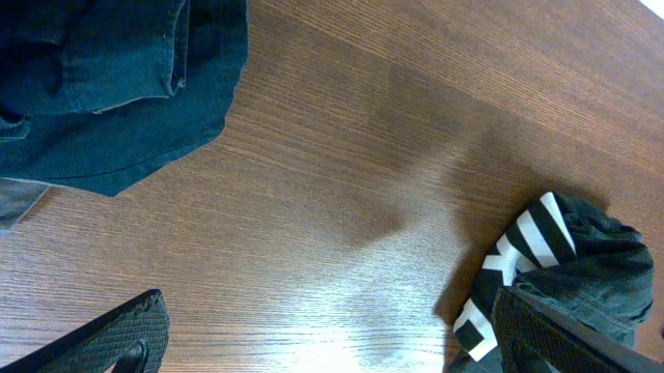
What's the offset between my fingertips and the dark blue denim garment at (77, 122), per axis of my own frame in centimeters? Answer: 11.1 cm to the left, 3.3 cm up, 7.2 cm forward.
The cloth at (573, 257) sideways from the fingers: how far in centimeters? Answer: 21.6 cm to the right.
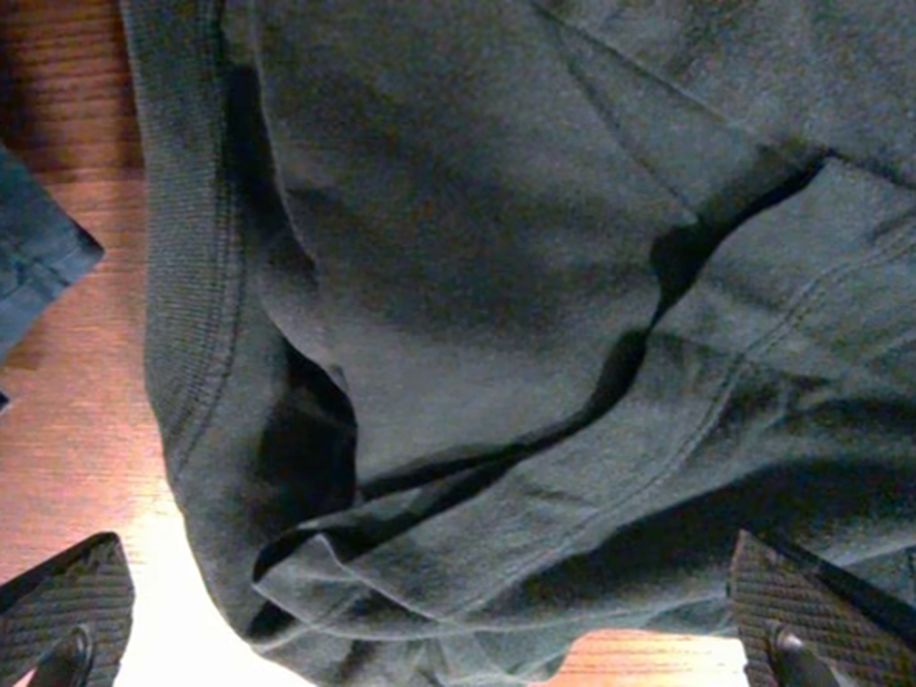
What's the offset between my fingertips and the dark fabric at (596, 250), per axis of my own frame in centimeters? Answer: 3.4 cm to the right, 3.3 cm up, 5.4 cm forward.
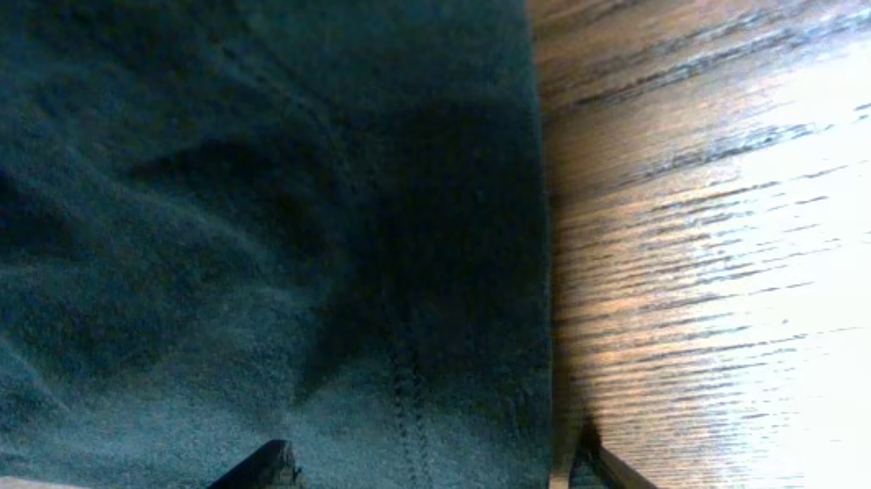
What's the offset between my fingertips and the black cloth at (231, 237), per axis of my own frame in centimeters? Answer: 2.9 cm to the left, 4.4 cm up, 0.0 cm forward.
